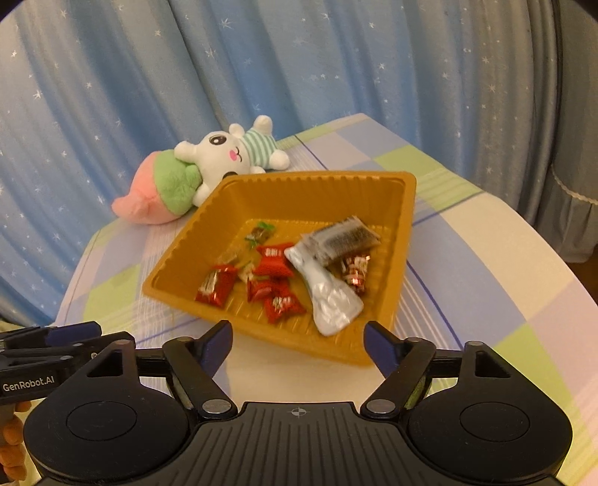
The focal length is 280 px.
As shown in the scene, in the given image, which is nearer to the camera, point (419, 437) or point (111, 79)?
point (419, 437)

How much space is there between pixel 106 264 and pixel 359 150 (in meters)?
0.567

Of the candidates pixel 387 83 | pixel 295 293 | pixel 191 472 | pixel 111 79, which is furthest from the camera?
pixel 387 83

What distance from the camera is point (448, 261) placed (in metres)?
0.275

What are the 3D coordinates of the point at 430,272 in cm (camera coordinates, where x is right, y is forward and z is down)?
(14.1, 27.5, 1.4)

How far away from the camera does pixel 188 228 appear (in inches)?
13.62

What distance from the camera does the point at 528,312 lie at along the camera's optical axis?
0.663ft

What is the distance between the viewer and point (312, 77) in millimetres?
577

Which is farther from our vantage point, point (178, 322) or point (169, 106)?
point (169, 106)

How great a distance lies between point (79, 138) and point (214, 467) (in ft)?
2.667

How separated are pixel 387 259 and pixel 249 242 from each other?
0.182 m

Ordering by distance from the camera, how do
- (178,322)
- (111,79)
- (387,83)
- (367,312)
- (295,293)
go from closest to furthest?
(367,312)
(295,293)
(178,322)
(111,79)
(387,83)

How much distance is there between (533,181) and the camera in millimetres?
897

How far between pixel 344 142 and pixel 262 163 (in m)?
0.170

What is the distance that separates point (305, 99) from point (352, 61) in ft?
0.581

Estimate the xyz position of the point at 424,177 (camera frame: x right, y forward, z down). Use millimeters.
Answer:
(189, 375, -121)

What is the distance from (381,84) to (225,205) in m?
0.614

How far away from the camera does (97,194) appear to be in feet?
2.045

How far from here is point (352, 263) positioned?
288 millimetres

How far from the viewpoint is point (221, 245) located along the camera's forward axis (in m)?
0.385

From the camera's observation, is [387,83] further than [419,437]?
Yes

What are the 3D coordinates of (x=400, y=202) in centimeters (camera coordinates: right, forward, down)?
(10.9, 28.0, -6.0)

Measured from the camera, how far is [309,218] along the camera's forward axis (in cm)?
37.4
